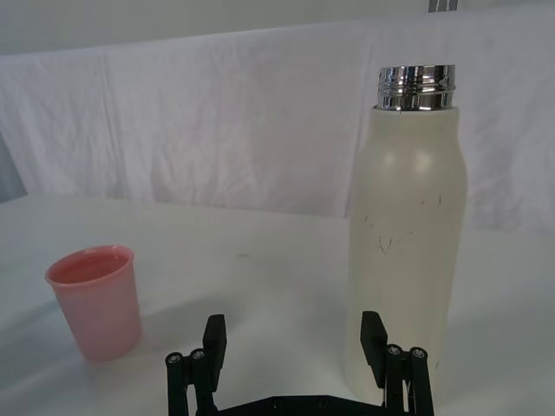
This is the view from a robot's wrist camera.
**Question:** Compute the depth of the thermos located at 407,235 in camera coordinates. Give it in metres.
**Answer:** 0.198 m

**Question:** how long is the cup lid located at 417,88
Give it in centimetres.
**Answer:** 4.0 cm

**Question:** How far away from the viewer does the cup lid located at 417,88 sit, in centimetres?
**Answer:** 18.6 cm

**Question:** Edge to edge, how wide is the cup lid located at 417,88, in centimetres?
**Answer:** 2.4 cm

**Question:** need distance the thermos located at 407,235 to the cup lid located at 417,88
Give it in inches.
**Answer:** 3.2 in

